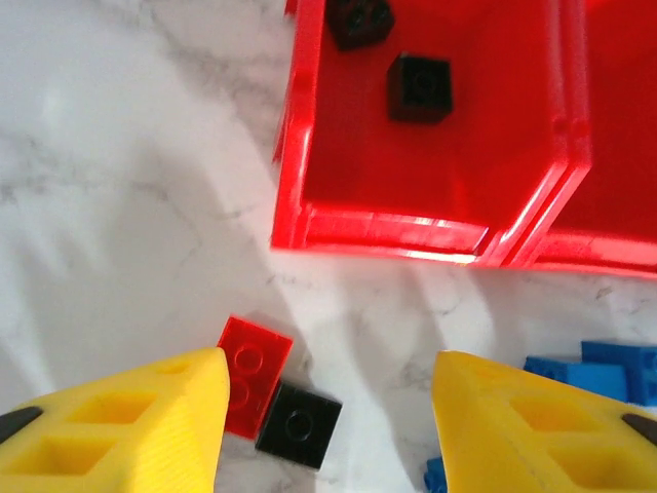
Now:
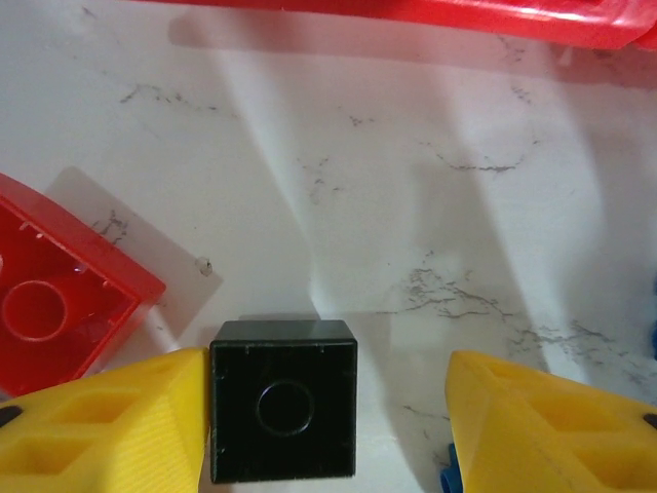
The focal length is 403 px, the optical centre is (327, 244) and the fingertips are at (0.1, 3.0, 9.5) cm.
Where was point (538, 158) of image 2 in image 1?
[463, 306]
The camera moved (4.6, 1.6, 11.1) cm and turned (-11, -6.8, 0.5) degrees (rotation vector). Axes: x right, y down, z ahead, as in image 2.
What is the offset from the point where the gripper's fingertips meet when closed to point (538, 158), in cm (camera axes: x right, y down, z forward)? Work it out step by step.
Match in image 1: (463, 306)
Lens distortion: small
Without the rotation = (463, 306) rotated by (11, 6.8, -0.5) degrees = (517, 228)
Disparity in y = 228 - 158 = 70 px
Pixels from centre = 228 - 244 = -16 px
Depth = (focal length * move down - pixels from centre * move ahead) / disparity = (403 * 1.6 - (-16) * 11.1) / 70 = (644.8 - (-177.6)) / 70 = 822.4 / 70 = 11.7 cm
Right of the camera = (x - centre x) * depth / focal length = (538 - 327) * 11.7 / 403 = 6.1 cm
Down from the camera = (y - centre y) * depth / focal length = (158 - 244) * 11.7 / 403 = -2.5 cm
From the fingertips = (right, down, depth) - fingertips = (6.1, -2.5, 11.7) - (0.1, 3.0, 9.5) = (6.0, -5.5, 2.2) cm
Between the fingers? no
